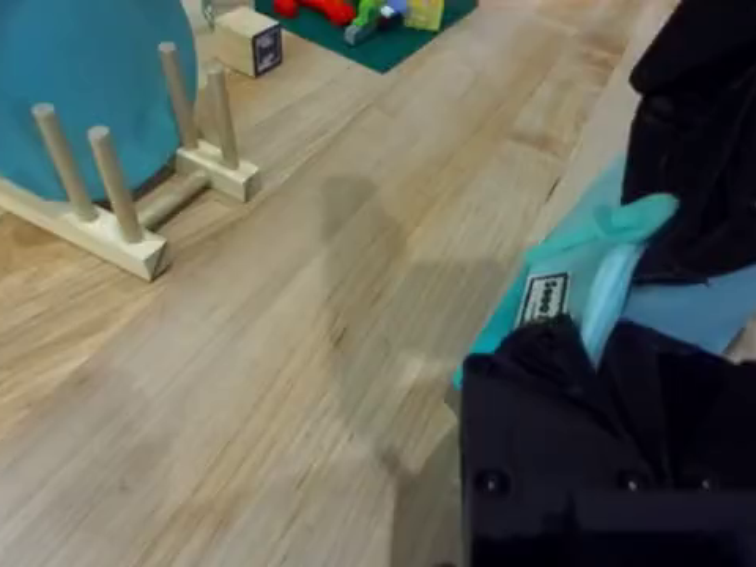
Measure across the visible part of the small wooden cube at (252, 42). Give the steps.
Physical size ≈ 4.2 cm
Edges: (214, 42), (281, 42)
Size in the image = 281 - 214 = 67 px
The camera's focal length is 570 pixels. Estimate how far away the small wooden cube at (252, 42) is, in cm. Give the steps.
Distance = focal length * physical size / size in the image = 570 * 4.2 / 67 = 35.7 cm
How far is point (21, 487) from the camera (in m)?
0.201
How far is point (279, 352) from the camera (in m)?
0.254
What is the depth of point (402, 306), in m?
0.283
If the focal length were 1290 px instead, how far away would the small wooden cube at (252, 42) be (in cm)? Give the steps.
Distance = focal length * physical size / size in the image = 1290 * 4.2 / 67 = 80.9 cm
